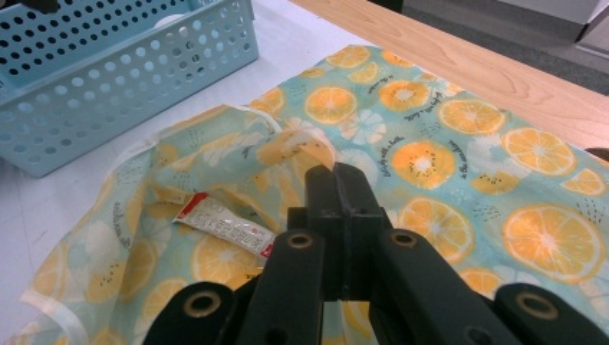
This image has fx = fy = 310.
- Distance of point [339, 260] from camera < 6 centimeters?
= No
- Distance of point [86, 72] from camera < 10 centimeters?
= No
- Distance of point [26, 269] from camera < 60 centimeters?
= Yes
